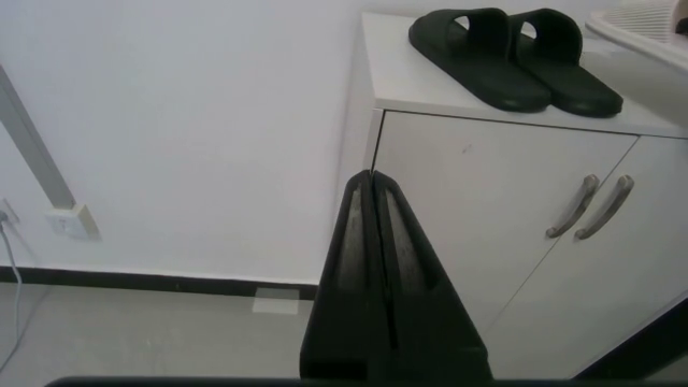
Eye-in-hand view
1. Estimate depth: the point at (294,99).
(A) 115 centimetres
(B) 25 centimetres
(C) 12 centimetres
(D) 54 centimetres
(D) 54 centimetres
2. nearer the camera? the point at (595,158) or the point at (103,184)
(A) the point at (595,158)
(B) the point at (103,184)
(A) the point at (595,158)
3. Distance, the point at (595,158) to the point at (593,211)?
(A) 7 centimetres
(B) 2 centimetres
(C) 4 centimetres
(A) 7 centimetres
4. Let me know the depth of the point at (97,22).
(A) 26 centimetres
(B) 46 centimetres
(B) 46 centimetres
5. Say how far the point at (103,184) is from the point at (138,111).
(A) 36 centimetres
(B) 18 centimetres
(B) 18 centimetres
